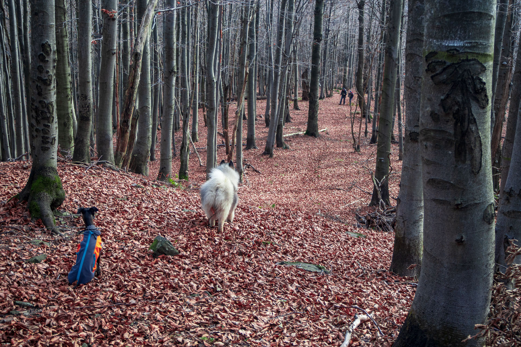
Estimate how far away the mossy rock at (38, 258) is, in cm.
420.3
